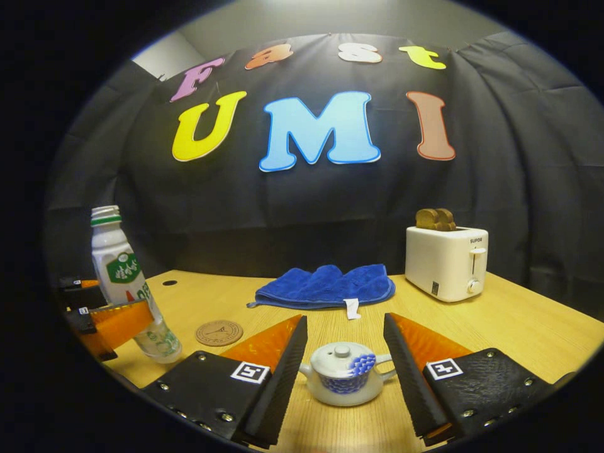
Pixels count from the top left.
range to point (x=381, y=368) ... 6.8 in
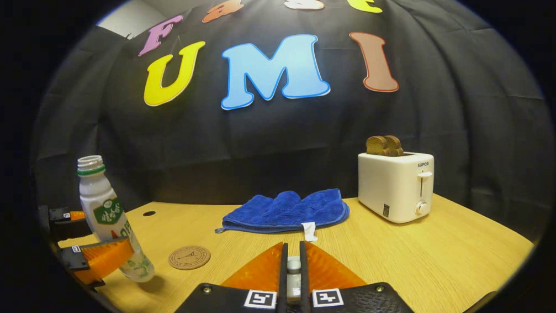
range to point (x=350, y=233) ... 12.2 in
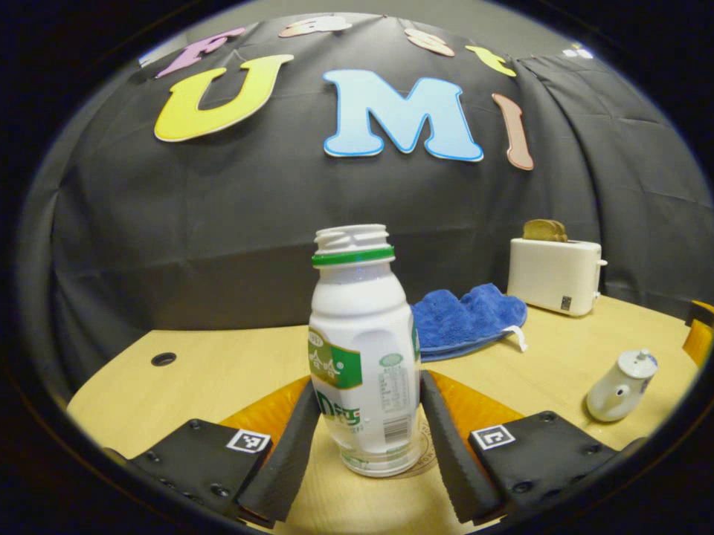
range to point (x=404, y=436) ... 4.0 in
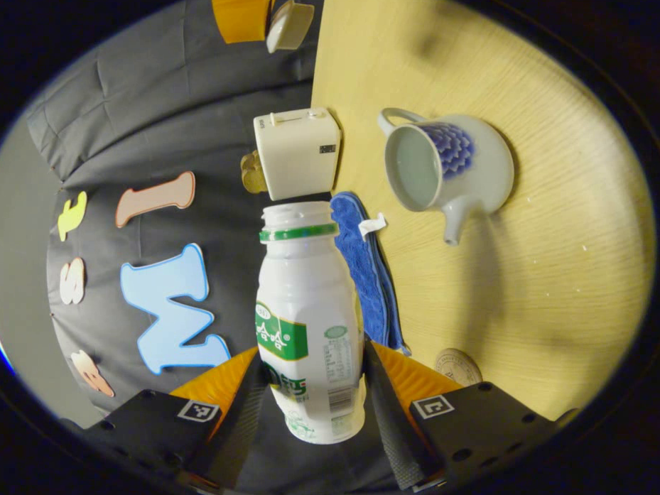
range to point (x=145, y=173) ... 21.6 in
